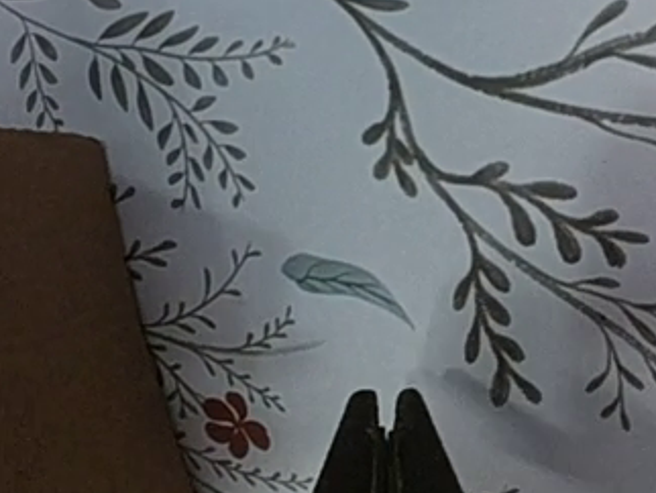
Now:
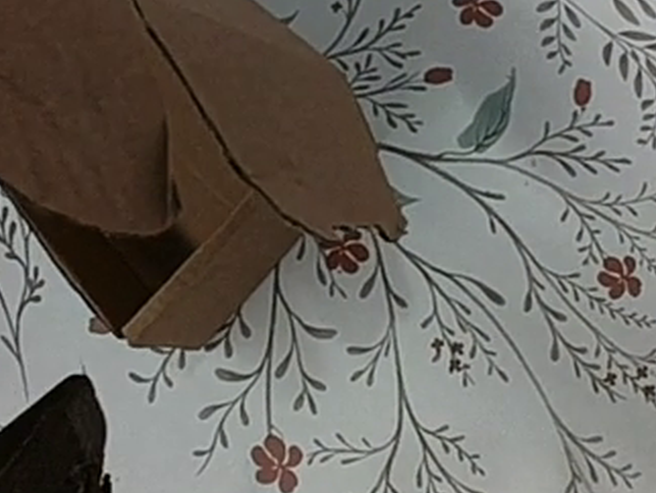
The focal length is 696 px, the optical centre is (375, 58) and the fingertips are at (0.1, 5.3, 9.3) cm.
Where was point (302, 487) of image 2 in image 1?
out of view
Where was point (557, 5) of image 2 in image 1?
[27, 39]
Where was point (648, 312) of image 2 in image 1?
[295, 468]
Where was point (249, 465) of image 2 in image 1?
out of view
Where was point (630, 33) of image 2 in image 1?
[113, 28]
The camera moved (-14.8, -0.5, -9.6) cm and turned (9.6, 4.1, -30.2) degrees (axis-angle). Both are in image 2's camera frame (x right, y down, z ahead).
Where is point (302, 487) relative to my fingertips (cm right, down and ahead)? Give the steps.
In image 1: out of view, so can't triangulate
Depth ≈ 18.9 cm
Right of the camera ≈ -2.3 cm
Down from the camera ≈ 13.5 cm
Offset = (right, down, depth) − fingertips = (-2.3, 13.5, 18.9) − (0.1, 5.3, 9.3) = (-2.4, 8.2, 9.6) cm
Would the fingertips close on that exact spot? no
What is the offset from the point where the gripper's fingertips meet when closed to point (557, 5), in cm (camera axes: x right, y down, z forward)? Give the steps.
In image 1: (27, 39)
Lens distortion: large, but it mostly cancels out here
Corrected for the turn = (27, 39) rotated by (-9.6, -4.1, 30.2) degrees = (-2, -39)
Parallax in x = -2 − 557 = -559 px
Pixels from centre = -2 − 375 = -377 px
Depth = (focal length × move right − pixels from centre × move ahead) / parallax = (696 × (-14.8) − (-377) × (-9.6)) / (-559) = (-10300.8 − 3619.2) / (-559) = -13920 / (-559) = 24.9 cm
Right of the camera ≈ 6.7 cm
Down from the camera ≈ -2.0 cm
Offset = (right, down, depth) − fingertips = (6.7, -2.0, 24.9) − (0.1, 5.3, 9.3) = (6.6, -7.3, 15.6) cm
Would the fingertips close on that exact spot? no
